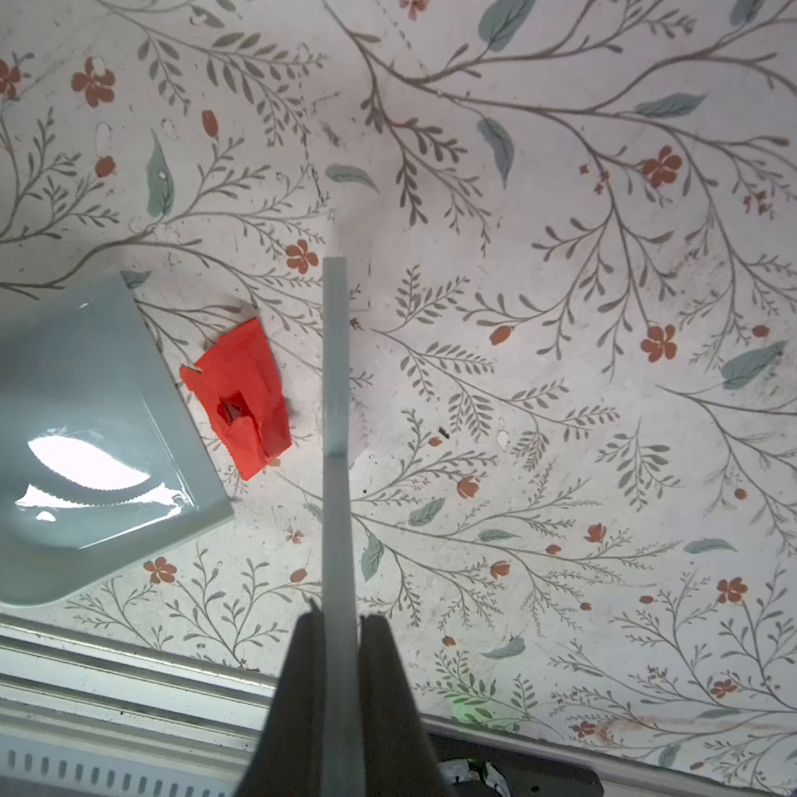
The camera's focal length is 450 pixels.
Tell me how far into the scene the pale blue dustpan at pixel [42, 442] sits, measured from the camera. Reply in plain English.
In this image, the depth of the pale blue dustpan at pixel [42, 442] is roughly 23.2 cm.

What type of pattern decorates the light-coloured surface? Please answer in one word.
Floral

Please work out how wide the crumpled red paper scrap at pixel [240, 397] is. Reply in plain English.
In reality, the crumpled red paper scrap at pixel [240, 397] is 4.0 cm wide.

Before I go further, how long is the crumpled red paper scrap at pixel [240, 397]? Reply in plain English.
At full length, the crumpled red paper scrap at pixel [240, 397] measures close to 6.2 cm.

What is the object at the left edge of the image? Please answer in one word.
Dustpan

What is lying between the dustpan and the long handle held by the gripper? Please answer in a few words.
A crumpled red scrap

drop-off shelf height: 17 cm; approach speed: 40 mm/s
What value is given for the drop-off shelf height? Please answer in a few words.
17 cm

